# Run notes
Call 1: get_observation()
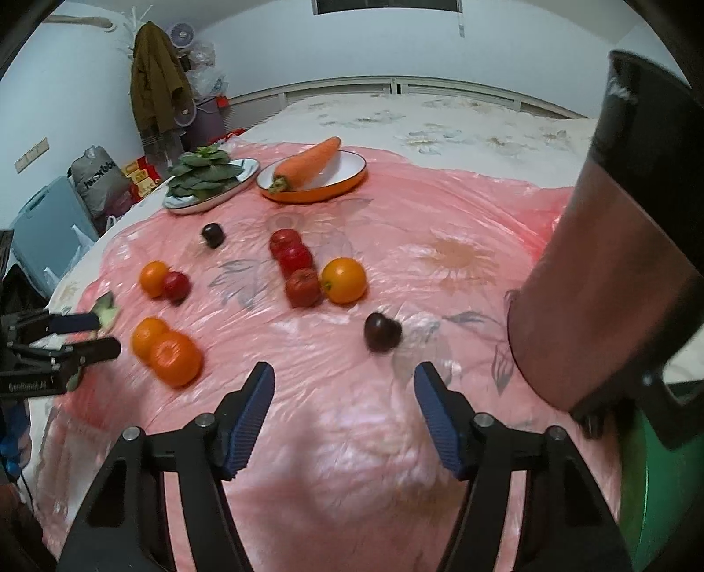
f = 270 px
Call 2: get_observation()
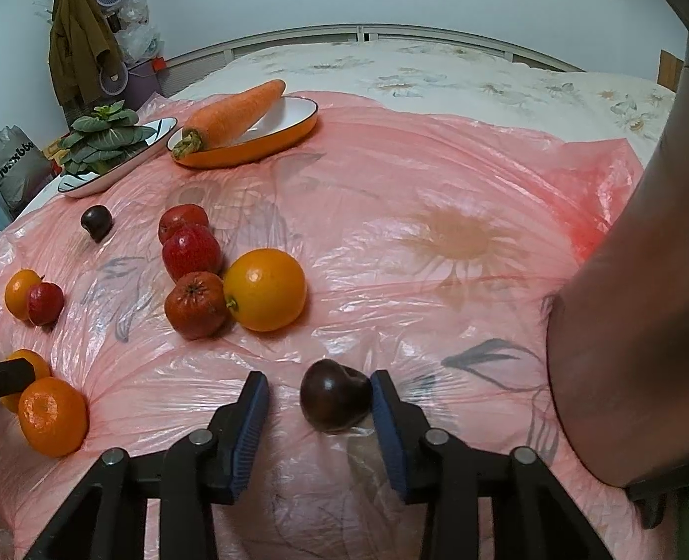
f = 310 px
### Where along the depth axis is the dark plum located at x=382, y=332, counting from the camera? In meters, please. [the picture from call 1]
around 0.184 meters

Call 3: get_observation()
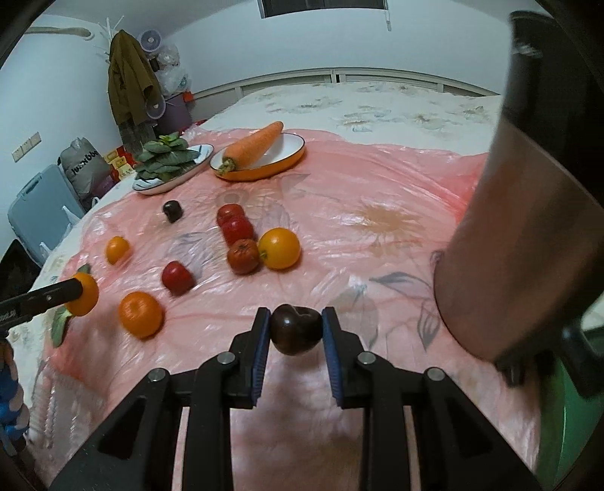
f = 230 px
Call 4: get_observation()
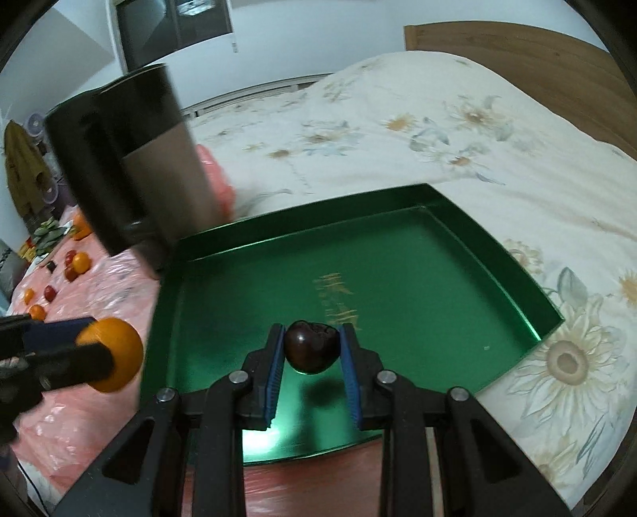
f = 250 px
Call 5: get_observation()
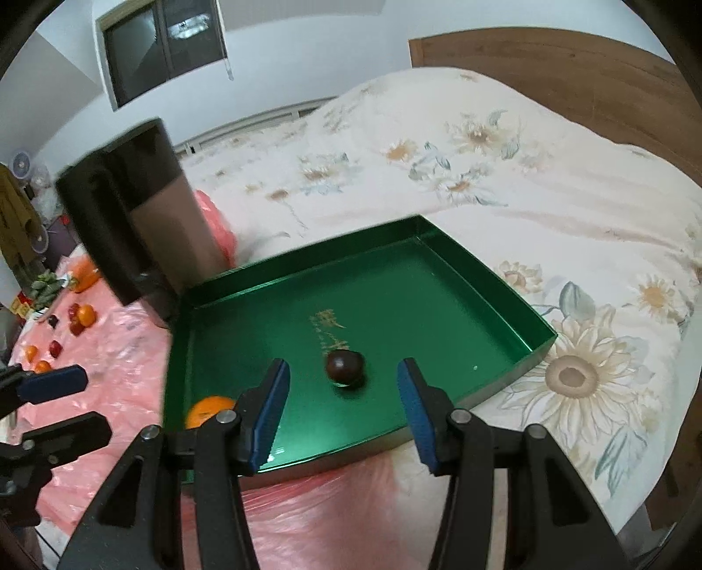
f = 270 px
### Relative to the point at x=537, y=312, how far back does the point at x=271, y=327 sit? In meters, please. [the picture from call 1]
around 0.050 meters

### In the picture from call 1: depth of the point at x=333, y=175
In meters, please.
around 0.381 meters

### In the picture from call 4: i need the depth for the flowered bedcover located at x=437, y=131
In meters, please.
around 0.406 meters

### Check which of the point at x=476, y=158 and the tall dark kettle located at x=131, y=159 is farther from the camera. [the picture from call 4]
the point at x=476, y=158

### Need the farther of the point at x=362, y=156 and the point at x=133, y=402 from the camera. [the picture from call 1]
the point at x=362, y=156

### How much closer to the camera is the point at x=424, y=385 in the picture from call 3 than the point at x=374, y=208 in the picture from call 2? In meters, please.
0.127 meters

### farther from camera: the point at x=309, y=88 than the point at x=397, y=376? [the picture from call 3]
yes

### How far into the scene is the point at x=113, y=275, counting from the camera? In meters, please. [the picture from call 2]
around 0.162 meters

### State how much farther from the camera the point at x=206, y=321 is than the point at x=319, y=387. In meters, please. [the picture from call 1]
around 0.048 meters

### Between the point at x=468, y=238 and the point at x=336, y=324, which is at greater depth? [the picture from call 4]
the point at x=468, y=238

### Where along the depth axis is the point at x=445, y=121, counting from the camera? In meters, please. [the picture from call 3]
around 0.481 meters

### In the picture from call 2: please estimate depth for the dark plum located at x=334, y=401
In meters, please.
around 0.097 meters

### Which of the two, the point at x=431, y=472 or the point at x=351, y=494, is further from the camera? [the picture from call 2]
the point at x=351, y=494

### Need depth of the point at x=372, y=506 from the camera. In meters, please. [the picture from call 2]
around 0.082 meters

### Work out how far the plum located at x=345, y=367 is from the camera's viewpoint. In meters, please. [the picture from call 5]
around 0.183 meters

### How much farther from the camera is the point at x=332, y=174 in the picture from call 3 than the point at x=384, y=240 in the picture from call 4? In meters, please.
0.069 meters

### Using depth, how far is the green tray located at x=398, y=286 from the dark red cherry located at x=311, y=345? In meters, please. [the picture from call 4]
around 0.119 meters

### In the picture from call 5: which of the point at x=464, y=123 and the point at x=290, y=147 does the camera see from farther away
the point at x=290, y=147

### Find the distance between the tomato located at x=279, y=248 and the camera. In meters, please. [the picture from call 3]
around 0.202 meters

